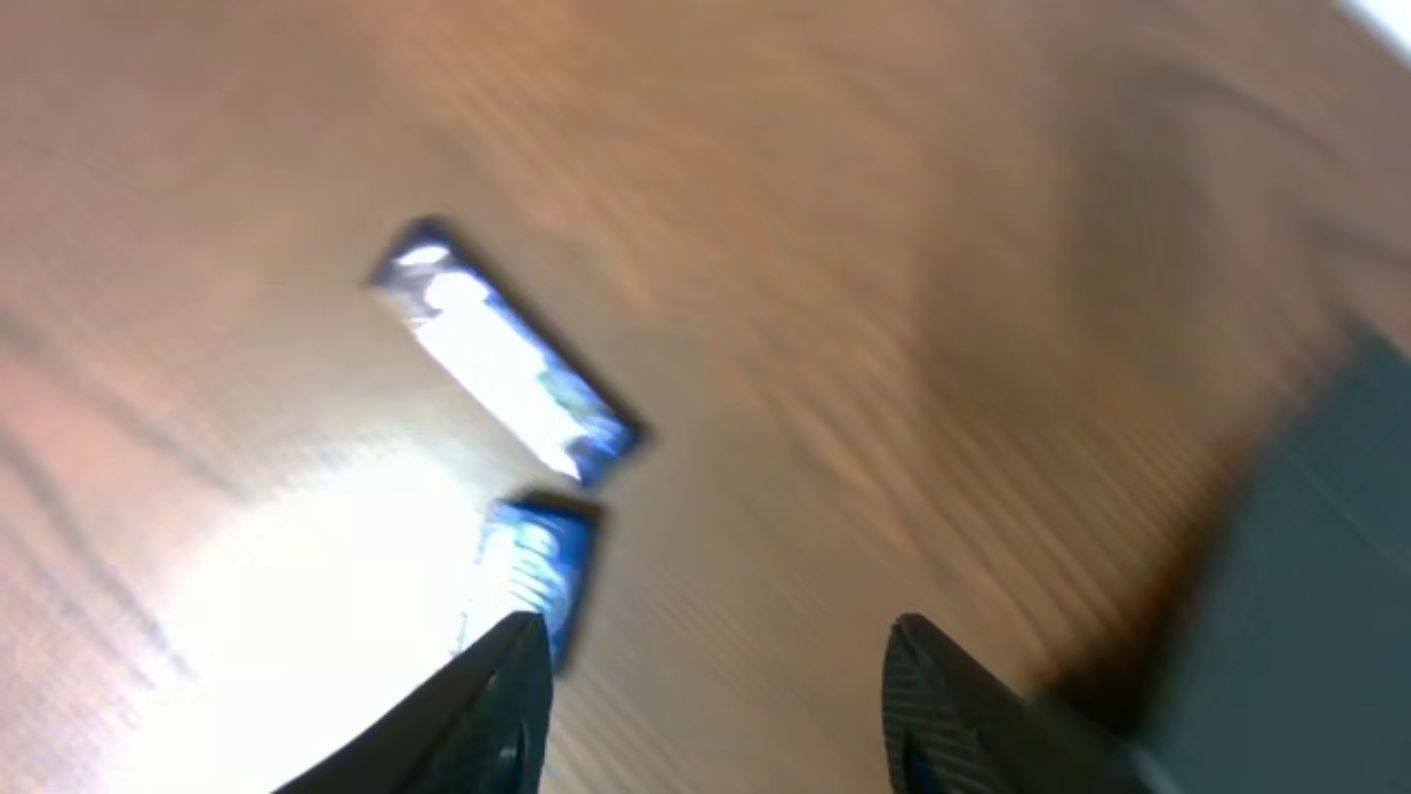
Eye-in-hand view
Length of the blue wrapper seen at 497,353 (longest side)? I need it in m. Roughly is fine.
It's 0.14 m long.
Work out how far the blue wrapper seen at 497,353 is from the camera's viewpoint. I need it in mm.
It's about 317 mm away.
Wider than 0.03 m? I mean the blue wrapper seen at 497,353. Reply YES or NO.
YES.
